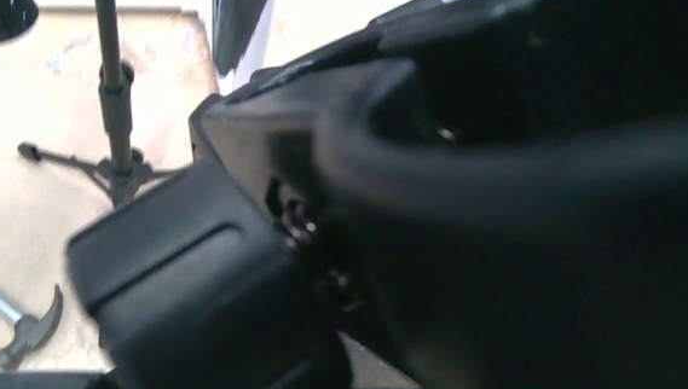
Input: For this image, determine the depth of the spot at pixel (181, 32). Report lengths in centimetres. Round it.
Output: about 58 cm
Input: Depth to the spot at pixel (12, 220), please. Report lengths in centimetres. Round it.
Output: about 40 cm
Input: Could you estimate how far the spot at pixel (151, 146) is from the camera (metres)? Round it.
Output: about 0.48 m
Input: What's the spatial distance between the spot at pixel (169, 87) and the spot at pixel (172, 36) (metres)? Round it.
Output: about 0.08 m
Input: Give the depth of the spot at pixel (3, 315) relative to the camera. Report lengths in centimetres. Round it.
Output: about 36 cm
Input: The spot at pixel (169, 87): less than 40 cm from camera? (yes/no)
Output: no
